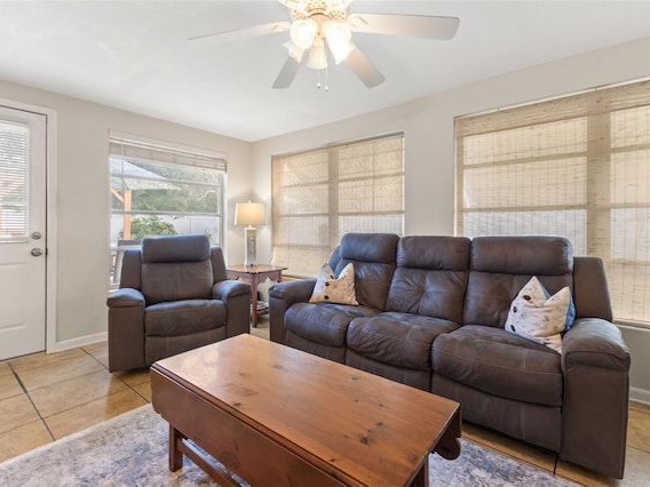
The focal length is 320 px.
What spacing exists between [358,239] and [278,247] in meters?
1.70

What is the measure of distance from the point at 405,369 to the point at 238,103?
2.83 m

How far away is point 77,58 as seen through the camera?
2380 mm

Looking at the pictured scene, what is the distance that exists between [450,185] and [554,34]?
1.24 meters

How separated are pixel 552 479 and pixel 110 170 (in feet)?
13.8

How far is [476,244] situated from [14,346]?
13.1 feet

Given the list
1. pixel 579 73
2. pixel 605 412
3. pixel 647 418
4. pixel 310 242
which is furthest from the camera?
pixel 310 242

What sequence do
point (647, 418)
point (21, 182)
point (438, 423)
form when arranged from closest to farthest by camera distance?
point (438, 423), point (647, 418), point (21, 182)

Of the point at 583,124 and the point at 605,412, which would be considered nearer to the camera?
the point at 605,412

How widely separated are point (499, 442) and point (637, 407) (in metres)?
1.17

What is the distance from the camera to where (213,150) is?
4217mm

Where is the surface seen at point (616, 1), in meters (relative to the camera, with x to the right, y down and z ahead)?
(1.63, -1.36, 1.83)

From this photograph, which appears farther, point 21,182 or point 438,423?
point 21,182

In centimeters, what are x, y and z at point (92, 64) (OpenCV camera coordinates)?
(-177, -136, 246)

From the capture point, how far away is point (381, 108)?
336 centimetres

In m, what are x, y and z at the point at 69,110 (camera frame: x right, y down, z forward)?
(-2.41, -1.25, 3.05)

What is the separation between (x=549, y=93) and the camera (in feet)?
8.17

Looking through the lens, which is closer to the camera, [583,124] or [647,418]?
[647,418]

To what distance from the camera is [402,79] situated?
2.73 meters

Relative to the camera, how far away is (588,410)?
4.83 feet

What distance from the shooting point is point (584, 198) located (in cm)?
243

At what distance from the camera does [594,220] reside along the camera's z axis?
240 cm

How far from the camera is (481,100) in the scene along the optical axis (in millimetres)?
2796
